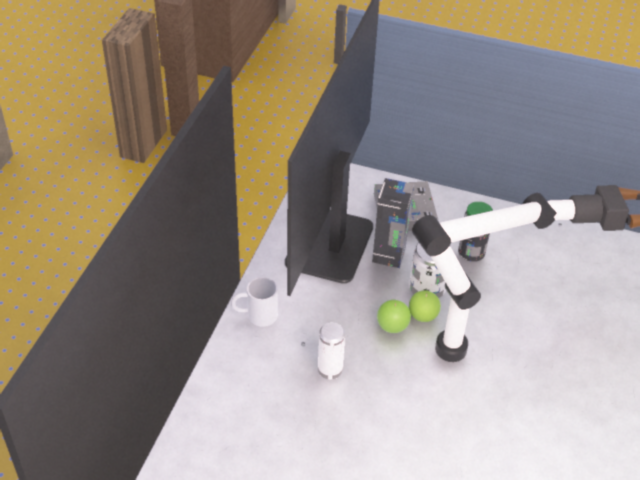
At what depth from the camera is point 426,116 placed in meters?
2.871

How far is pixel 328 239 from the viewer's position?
2.396 meters

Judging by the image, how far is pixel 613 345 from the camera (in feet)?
7.244

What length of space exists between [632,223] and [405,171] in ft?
3.443

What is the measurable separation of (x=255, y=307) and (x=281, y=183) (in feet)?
5.135

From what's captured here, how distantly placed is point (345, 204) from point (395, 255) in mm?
169

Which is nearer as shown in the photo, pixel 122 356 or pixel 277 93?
pixel 122 356

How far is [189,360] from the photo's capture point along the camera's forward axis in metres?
2.810

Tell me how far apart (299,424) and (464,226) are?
0.533 m

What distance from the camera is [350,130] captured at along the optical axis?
227.9cm

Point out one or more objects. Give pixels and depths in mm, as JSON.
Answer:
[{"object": "box", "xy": [392, 222], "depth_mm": 2250}, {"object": "mug", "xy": [260, 301], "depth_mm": 2156}]

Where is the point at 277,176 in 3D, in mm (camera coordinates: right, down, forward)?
(-159, -238, 3725)

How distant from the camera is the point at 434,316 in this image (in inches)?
86.92

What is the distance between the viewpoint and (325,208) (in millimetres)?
2219

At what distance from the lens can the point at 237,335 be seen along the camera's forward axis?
86.54 inches

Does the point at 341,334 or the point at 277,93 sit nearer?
the point at 341,334

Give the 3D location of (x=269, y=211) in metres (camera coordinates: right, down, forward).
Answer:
(-0.182, -0.103, 3.594)
